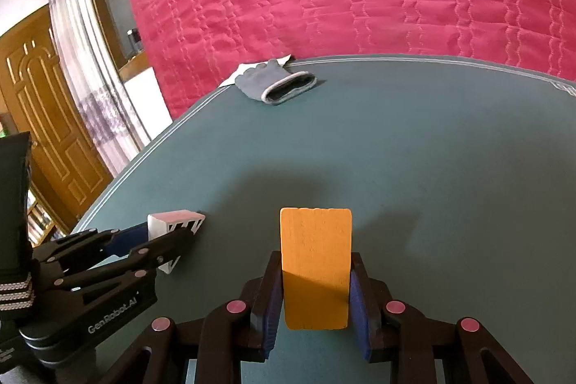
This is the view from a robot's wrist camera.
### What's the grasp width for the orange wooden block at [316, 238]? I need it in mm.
My estimate is 28 millimeters.

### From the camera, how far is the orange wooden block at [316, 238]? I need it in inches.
I'd say 4.0 inches.

